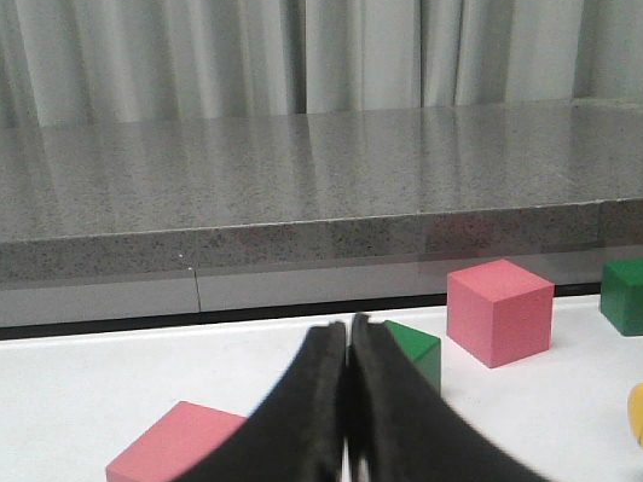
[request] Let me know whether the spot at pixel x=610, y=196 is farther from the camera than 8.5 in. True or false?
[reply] True
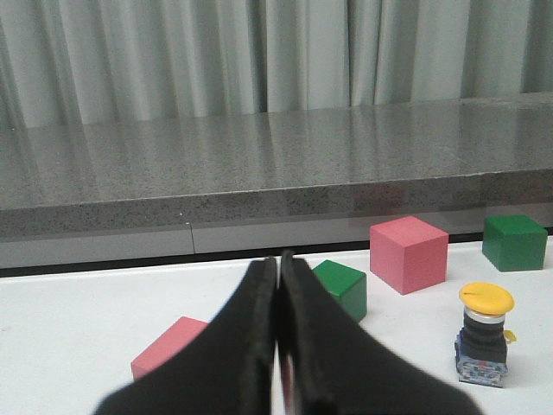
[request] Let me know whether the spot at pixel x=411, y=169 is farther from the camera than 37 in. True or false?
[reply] False
